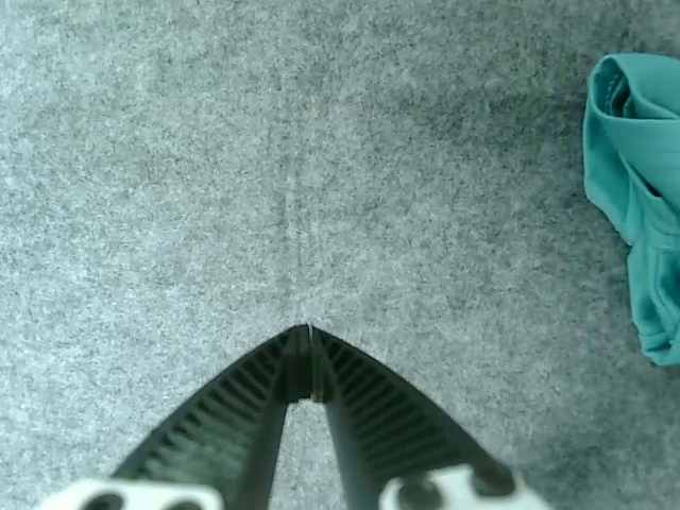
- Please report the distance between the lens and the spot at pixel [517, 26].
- The z-distance from the camera to the spot at pixel [517, 26] is 0.174 m.
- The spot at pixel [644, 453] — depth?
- From the viewpoint of this photo, the spot at pixel [644, 453] is 0.205 m away.
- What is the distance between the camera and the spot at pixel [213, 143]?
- As far as I can tell, the spot at pixel [213, 143] is 0.187 m from the camera.
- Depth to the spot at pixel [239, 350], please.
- Along the camera's viewing axis, the spot at pixel [239, 350] is 0.206 m out.
